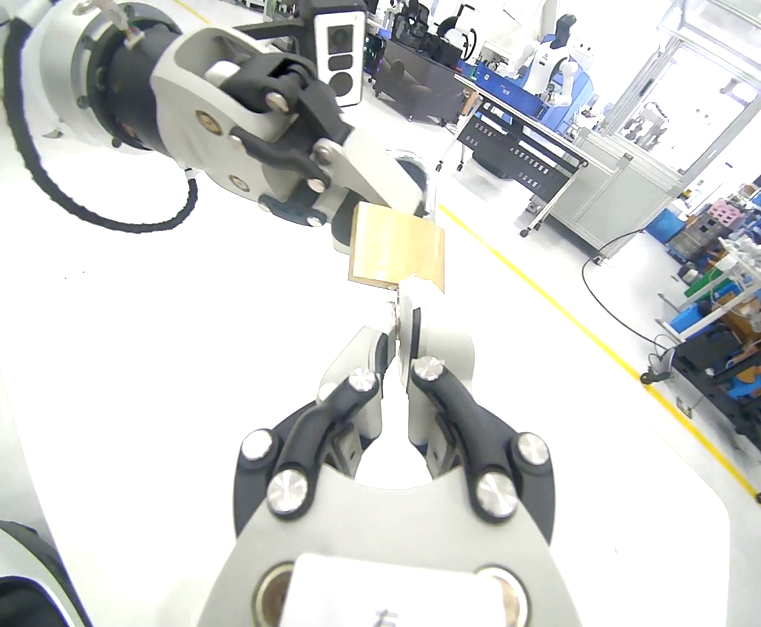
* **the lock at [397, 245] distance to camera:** 128 mm.
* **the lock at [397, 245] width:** 45 mm.
